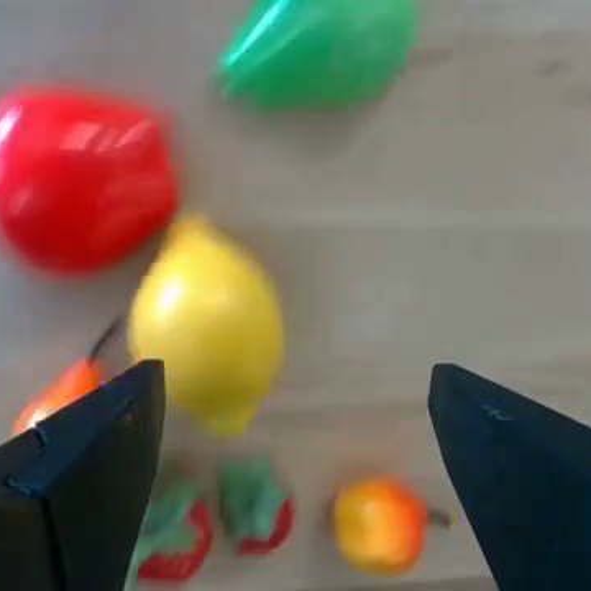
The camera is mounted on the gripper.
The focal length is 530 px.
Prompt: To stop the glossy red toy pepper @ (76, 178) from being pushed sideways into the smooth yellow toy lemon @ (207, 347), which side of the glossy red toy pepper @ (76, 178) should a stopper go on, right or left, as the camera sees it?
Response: Right

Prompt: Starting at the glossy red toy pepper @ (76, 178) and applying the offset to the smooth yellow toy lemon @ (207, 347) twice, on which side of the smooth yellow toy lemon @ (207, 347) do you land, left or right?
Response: Right

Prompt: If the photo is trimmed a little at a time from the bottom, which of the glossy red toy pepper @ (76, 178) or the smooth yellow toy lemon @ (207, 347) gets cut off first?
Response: The smooth yellow toy lemon

